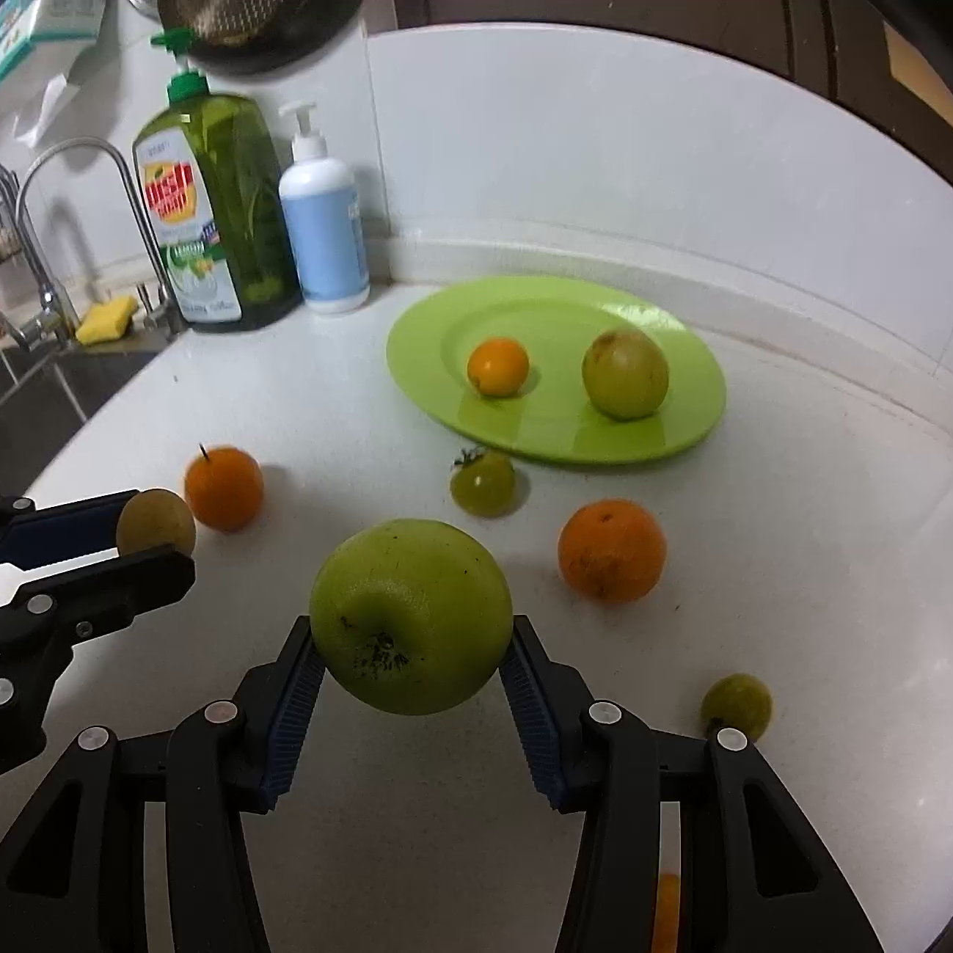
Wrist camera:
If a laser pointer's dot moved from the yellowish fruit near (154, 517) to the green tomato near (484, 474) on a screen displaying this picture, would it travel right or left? right
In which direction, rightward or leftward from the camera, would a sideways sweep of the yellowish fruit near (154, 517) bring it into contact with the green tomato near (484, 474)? rightward
